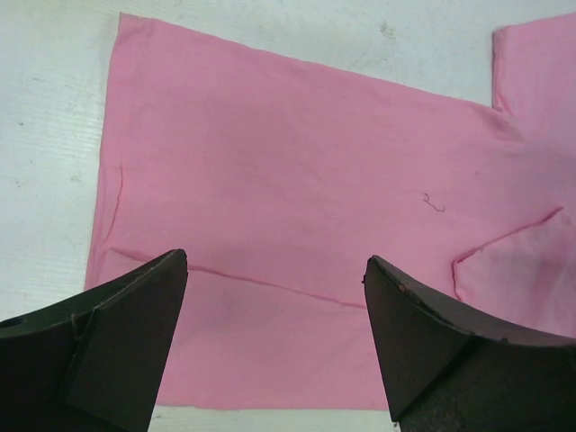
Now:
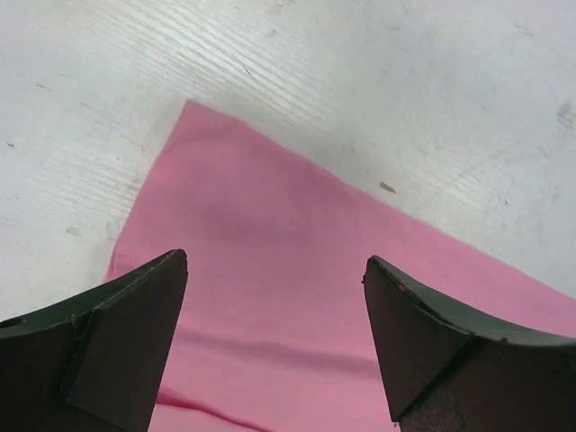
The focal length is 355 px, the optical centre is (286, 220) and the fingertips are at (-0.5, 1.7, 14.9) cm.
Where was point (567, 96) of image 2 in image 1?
[382, 18]
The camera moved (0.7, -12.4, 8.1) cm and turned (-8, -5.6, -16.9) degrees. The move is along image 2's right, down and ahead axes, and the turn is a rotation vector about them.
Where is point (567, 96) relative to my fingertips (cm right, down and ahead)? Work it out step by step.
In image 1: (382, 18)
Lens distortion: small
Without the rotation = (382, 18) rotated by (8, 5.6, 16.9) degrees = (502, -15)
Disparity in y = -15 - 96 = -111 px
Pixels from centre = -15 - 220 = -235 px
Depth = (focal length × move down - pixels from centre × move ahead) / disparity = (355 × (-12.4) - (-235) × 8.1) / (-111) = (-4402 - (-1903.5)) / (-111) = -2498.5 / (-111) = 22.5 cm
Right of the camera ≈ 18.1 cm
Down from the camera ≈ -7.9 cm
Offset = (right, down, depth) - fingertips = (18.1, -7.9, 22.5) - (-0.5, 1.7, 14.9) = (18.6, -9.6, 7.6) cm
Between the fingers? no
